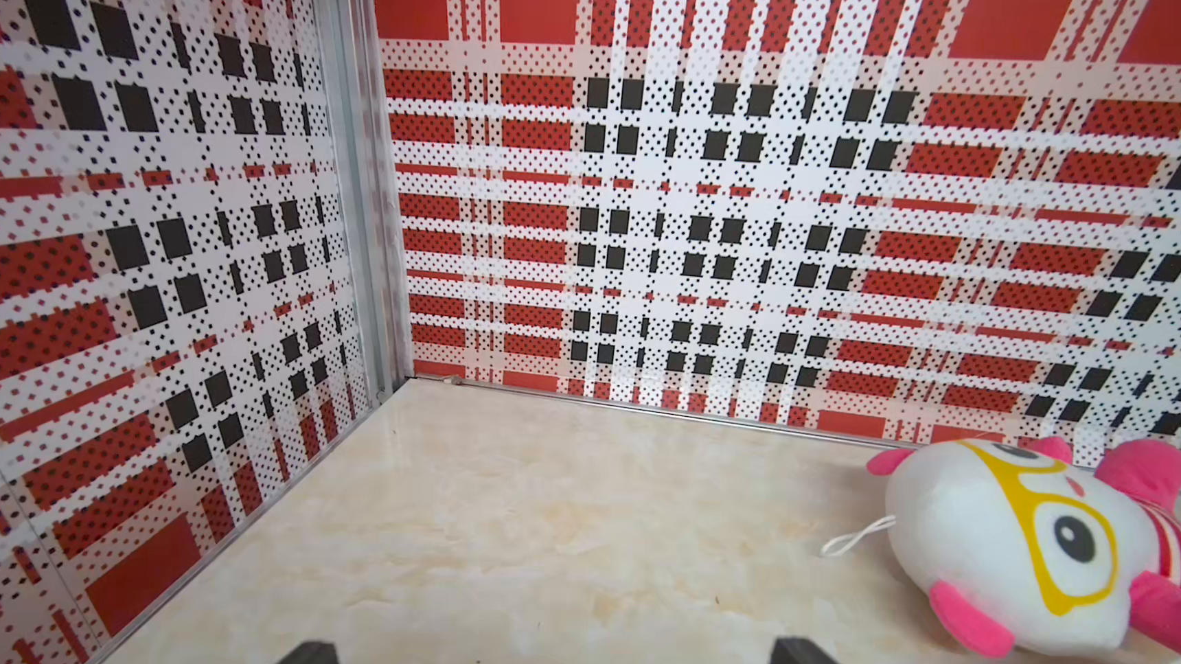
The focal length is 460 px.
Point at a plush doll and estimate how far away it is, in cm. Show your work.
Position in the image: (1046, 553)
Edge pixels: (1012, 446), (1014, 644)
Size in pixels = sqrt((1014 - 1012)^2 + (644 - 446)^2) = 198 px
Actual size: about 10.4 cm
Distance from the camera = focal length * actual size / size in pixels = 460 * 10.4 / 198 = 24.2 cm
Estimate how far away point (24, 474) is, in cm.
24.1
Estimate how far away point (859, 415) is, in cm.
51.4
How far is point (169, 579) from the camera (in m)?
0.332
